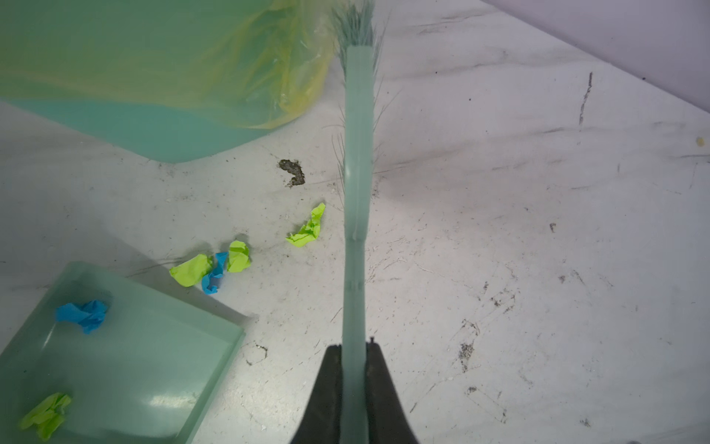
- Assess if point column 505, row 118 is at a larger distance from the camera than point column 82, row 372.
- yep
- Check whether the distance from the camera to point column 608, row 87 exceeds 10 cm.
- yep
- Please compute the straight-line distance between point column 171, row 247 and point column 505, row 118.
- 38 cm
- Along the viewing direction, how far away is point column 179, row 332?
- 23 cm
